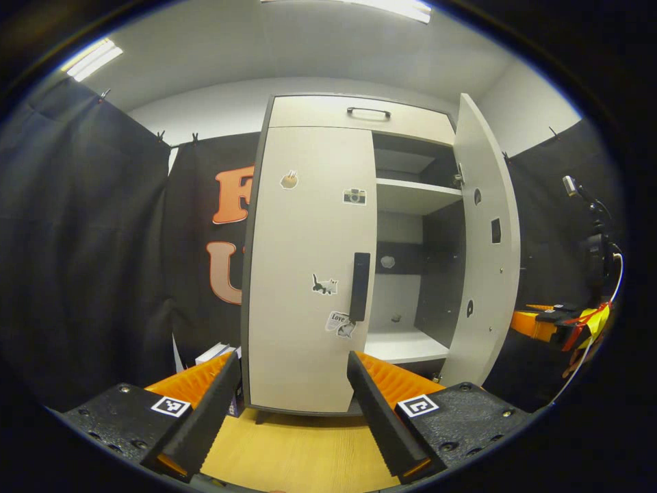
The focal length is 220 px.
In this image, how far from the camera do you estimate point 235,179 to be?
3.340 feet

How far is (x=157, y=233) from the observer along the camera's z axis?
92.1cm

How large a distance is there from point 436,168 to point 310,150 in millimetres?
430

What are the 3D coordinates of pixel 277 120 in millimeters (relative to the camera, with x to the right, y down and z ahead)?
(-126, -396, 501)

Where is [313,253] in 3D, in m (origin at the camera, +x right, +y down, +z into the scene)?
(-0.031, 0.017, 0.462)

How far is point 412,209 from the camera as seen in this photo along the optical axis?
2.300 ft

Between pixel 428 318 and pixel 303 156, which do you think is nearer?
pixel 303 156

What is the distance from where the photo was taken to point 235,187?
101.3 centimetres

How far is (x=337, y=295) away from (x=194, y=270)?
873mm

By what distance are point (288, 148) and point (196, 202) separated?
804 mm

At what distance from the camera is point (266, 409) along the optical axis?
428mm

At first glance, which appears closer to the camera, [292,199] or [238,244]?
[292,199]

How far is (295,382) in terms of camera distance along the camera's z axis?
1.435 ft

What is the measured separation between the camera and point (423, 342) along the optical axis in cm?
56.4

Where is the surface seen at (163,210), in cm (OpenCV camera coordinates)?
(-93.0, -24.4, 97.3)

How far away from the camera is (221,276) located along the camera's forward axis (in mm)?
970

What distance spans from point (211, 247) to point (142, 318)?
570mm

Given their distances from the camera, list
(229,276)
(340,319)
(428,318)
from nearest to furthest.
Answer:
(340,319) → (428,318) → (229,276)

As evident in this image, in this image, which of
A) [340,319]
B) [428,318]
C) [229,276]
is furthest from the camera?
[229,276]

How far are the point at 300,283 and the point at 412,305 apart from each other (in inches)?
19.90

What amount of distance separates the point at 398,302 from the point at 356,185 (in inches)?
20.05

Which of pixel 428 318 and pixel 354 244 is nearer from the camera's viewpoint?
pixel 354 244

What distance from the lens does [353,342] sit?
44.8 centimetres
